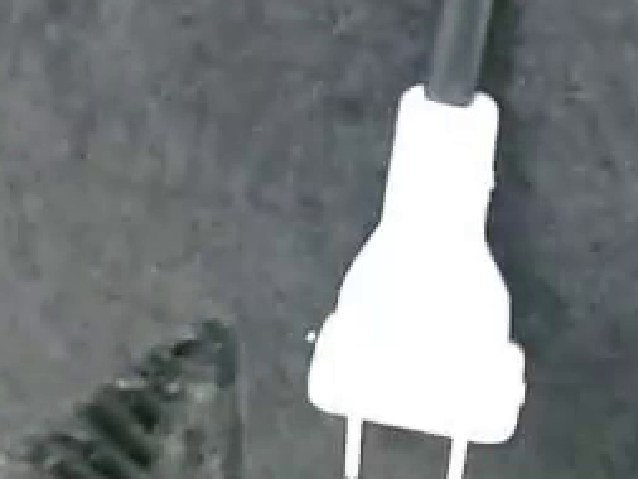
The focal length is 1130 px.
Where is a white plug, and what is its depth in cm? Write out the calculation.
Pixel: (414, 354)
Opposite edges: (408, 429), (467, 106)
Size in the image = √((467 − 408)² + (429 − 106)²) = 328 px
True size ≈ 3.5 cm
Depth = focal length × true size ÷ size in the image = 1130 × 3.5 ÷ 328 = 12.1 cm
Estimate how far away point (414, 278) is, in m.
0.117
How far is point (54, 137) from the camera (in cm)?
13.0
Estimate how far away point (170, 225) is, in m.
0.133
